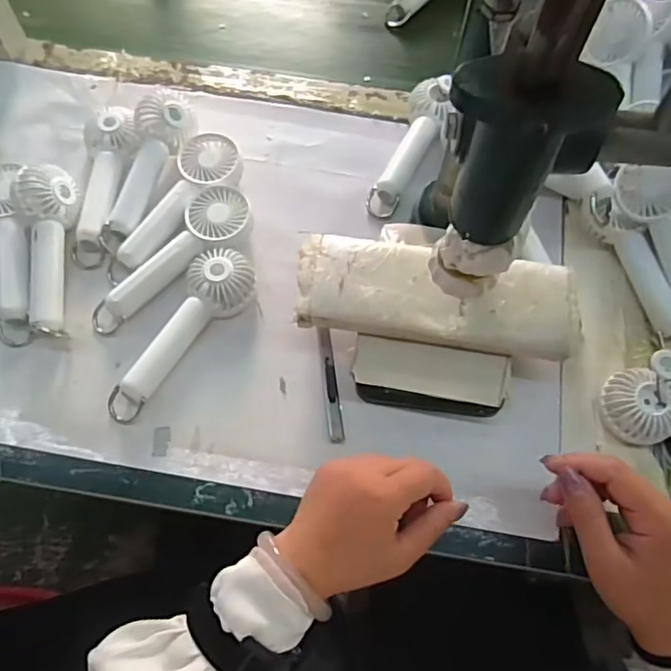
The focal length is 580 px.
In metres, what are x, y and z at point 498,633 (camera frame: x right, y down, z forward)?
(0.120, 0.220, 0.428)

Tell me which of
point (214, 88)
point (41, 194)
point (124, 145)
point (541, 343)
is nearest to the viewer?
point (541, 343)

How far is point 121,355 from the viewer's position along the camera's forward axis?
0.48m

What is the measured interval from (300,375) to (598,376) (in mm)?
244

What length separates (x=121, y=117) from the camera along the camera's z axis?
1.782ft

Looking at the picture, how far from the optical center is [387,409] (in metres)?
0.47

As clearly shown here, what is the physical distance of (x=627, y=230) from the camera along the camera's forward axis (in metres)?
0.51

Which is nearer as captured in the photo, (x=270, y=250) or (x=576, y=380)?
(x=576, y=380)

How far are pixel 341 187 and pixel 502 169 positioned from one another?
280 millimetres

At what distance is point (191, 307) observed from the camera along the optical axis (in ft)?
1.55

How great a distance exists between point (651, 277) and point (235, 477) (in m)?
0.38

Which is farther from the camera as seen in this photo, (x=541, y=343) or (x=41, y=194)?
(x=41, y=194)

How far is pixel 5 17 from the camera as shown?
1.917ft

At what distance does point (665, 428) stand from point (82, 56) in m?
0.66

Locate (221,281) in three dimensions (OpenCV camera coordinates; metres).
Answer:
(-0.094, -0.044, 0.475)

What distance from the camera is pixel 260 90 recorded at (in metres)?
0.60

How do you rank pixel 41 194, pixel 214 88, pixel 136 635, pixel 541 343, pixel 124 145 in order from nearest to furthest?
pixel 136 635
pixel 541 343
pixel 41 194
pixel 124 145
pixel 214 88

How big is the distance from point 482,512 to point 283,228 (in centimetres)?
30.0

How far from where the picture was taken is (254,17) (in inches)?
26.47

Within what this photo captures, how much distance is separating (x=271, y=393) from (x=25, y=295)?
21.9cm

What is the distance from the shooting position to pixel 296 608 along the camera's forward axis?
1.192 ft

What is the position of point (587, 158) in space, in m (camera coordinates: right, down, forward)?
(0.132, -0.092, 0.303)

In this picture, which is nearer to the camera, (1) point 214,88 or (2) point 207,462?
(2) point 207,462
